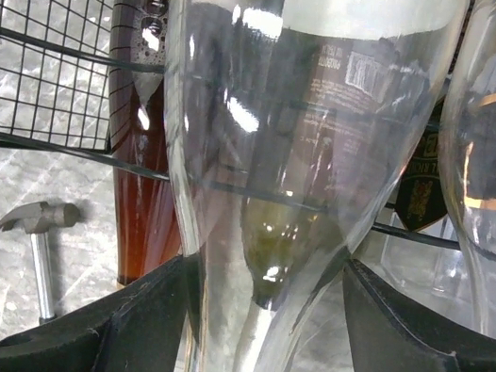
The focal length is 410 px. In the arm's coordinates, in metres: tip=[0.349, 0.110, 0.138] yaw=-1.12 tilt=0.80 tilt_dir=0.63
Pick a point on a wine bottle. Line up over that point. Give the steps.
Wine bottle: at (148, 238)
Where the gripper would land: (264, 265)
Offset right in the image ≈ -0.085 m
Offset up in the image ≈ -0.003 m
Image right, in the arm's axes = (cos(yaw), sin(yaw)) = (cos(-1.12), sin(-1.12)) = (0.436, -0.900)
Image up, in the arm's axes = (-sin(yaw), cos(yaw)) = (0.900, 0.436)
Move = offset right × image right + offset up × image up = -0.085 × (0.436, -0.900) + (-0.003) × (0.900, 0.436) = (-0.040, 0.075) m
New position = tip + move = (0.349, 0.110) + (-0.040, 0.075) = (0.309, 0.185) m
Length of the move = √((-0.040)² + 0.075²) = 0.085 m
Lined up before moving (within 0.02 m)? 0.085 ≥ 0.02, so no
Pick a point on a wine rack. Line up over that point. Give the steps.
Wine rack: at (15, 55)
Where the gripper would land: (264, 265)
Offset right in the image ≈ -0.214 m
Offset up in the image ≈ 0.122 m
Image right, in the arm's axes = (cos(yaw), sin(yaw)) = (cos(-1.12), sin(-1.12)) = (0.436, -0.900)
Image up, in the arm's axes = (-sin(yaw), cos(yaw)) = (0.900, 0.436)
Move = offset right × image right + offset up × image up = -0.214 × (0.436, -0.900) + 0.122 × (0.900, 0.436) = (0.016, 0.246) m
New position = tip + move = (0.349, 0.110) + (0.016, 0.246) = (0.365, 0.356) m
Length of the move = √(0.016² + 0.246²) = 0.247 m
Lined up before moving (within 0.02 m)? 0.247 ≥ 0.02, so no
